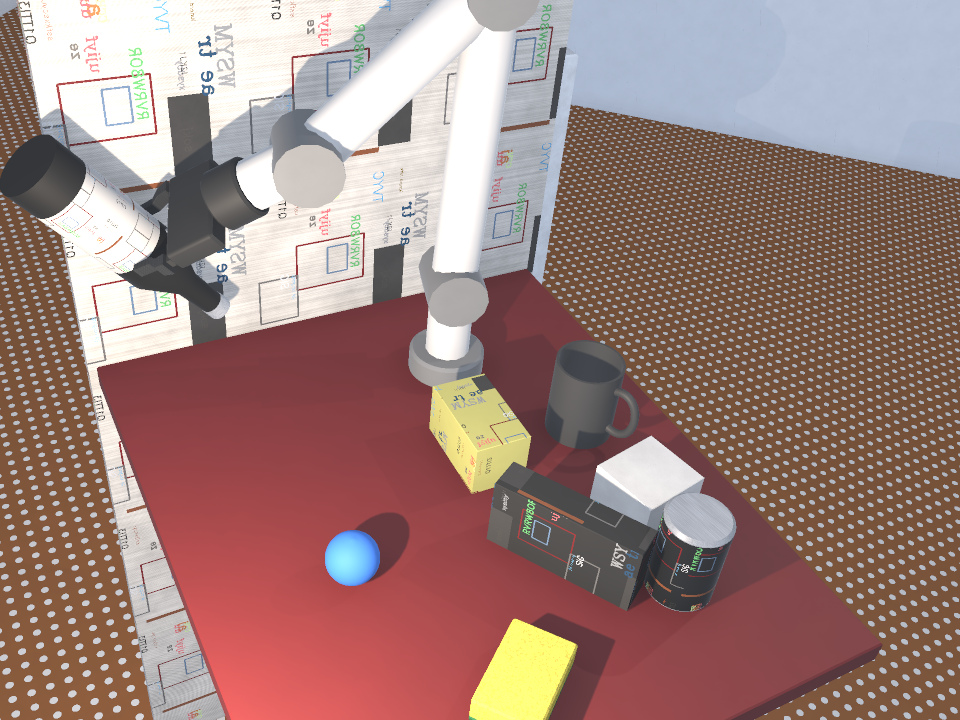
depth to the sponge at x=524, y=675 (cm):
96.3
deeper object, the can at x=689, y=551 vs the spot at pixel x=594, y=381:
spot at pixel x=594, y=381
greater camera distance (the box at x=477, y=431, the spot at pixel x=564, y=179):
spot at pixel x=564, y=179
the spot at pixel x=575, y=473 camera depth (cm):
122.4
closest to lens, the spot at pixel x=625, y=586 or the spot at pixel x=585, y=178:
spot at pixel x=625, y=586
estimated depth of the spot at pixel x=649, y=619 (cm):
106.7
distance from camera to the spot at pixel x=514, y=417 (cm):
118.8
